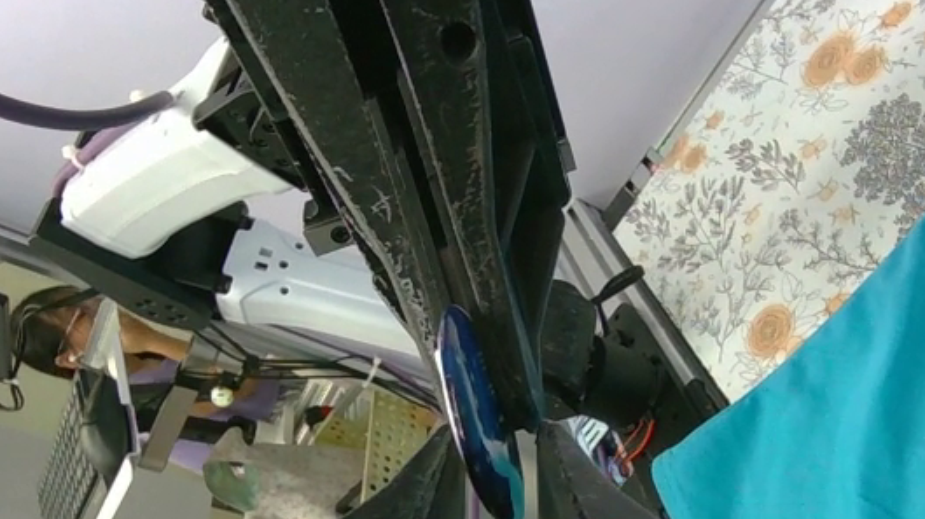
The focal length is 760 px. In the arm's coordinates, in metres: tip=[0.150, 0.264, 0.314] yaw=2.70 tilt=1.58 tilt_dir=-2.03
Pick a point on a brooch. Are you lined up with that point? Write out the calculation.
Brooch: pixel (476, 427)
Going straight down, the gripper lands at: (499, 433)
Gap right in the image ≈ 0.011 m (as if seen from straight overhead; perspective puts the point's pixel left of the landing spot)
Gap up in the image ≈ -0.010 m
Image right, in the arm's axes = (cos(yaw), sin(yaw)) = (cos(2.70), sin(2.70)) = (-0.904, 0.427)
Image up, in the arm's axes = (-sin(yaw), cos(yaw)) = (-0.427, -0.904)
Move = gap right · image right + gap up · image up = 0.011 · (-0.904, 0.427) + (-0.010) · (-0.427, -0.904) = (-0.006, 0.014) m
New position = tip + move = (0.150, 0.264) + (-0.006, 0.014) = (0.144, 0.278) m
Length of the move = √((-0.006)² + 0.014²) = 0.015 m
Lined up (within 0.02 m)? 0.015 < 0.02, so yes
